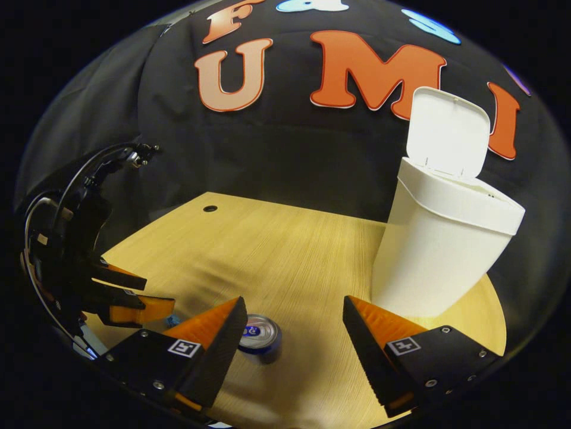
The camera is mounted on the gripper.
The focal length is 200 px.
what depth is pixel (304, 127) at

Pixel (304, 127) sits about 47.2 cm away.

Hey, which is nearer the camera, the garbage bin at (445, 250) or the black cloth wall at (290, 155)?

The garbage bin is closest.

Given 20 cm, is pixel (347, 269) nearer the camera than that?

no

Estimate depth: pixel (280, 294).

Maybe 33.6 cm.

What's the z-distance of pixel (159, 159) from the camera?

It's roughly 57.6 cm from the lens.

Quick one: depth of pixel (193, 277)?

About 36.2 cm.

